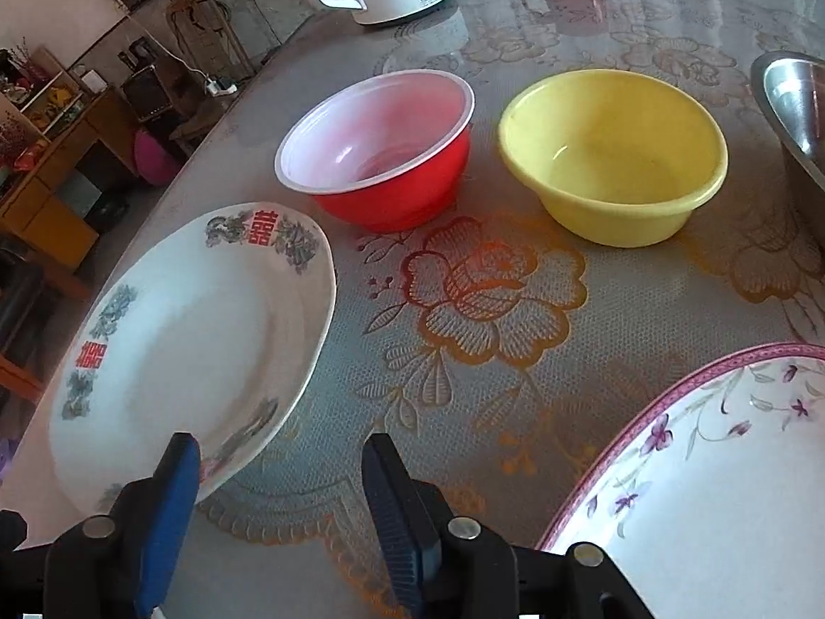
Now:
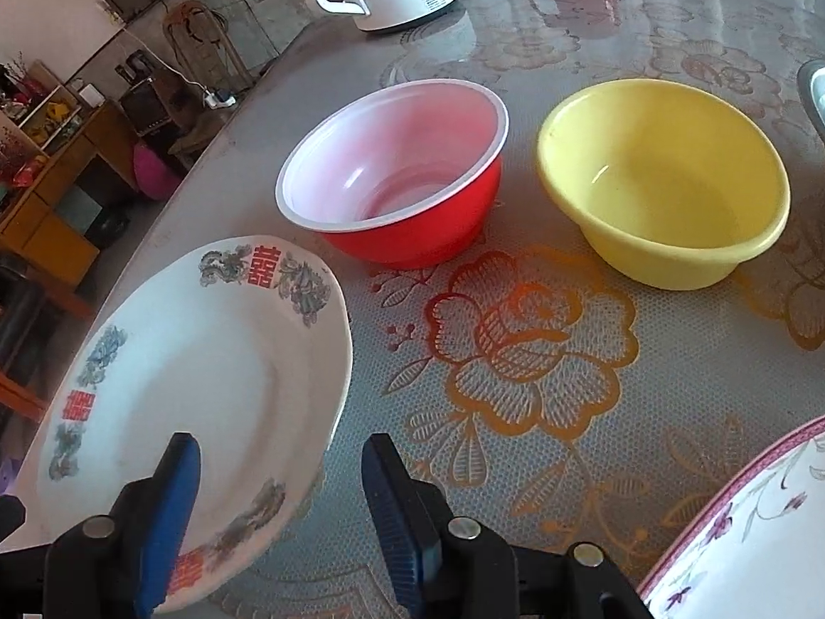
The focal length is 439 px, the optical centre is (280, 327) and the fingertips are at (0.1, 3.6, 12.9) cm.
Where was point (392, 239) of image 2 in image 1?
[374, 200]
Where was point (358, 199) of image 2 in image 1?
[347, 171]
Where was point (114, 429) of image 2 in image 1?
[124, 377]
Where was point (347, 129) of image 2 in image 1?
[339, 112]
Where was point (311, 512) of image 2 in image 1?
[300, 434]
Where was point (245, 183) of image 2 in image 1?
[244, 162]
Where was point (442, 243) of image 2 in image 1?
[417, 206]
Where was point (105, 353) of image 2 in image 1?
[117, 308]
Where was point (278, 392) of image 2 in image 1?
[273, 331]
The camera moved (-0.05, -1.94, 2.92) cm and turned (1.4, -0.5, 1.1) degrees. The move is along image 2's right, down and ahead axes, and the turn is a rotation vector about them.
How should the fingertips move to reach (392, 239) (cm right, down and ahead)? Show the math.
In image 1: (374, 200)
Lens distortion: too large to triangulate
Estimated depth ≈ 16.2 cm
Right of the camera ≈ 4.3 cm
Down from the camera ≈ -3.4 cm
From the fingertips = (right, down, depth) − fingertips = (4.3, -3.4, 16.2) − (0.1, 3.6, 12.9) = (4.2, -7.0, 3.3) cm
Between the fingers? no
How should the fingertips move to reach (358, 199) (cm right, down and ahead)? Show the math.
In image 1: (347, 171)
Lens distortion: too large to triangulate
Estimated depth ≈ 23.0 cm
Right of the camera ≈ 4.2 cm
Down from the camera ≈ -7.0 cm
From the fingertips = (right, down, depth) − fingertips = (4.2, -7.0, 23.0) − (0.1, 3.6, 12.9) = (4.1, -10.6, 10.1) cm
Between the fingers? no
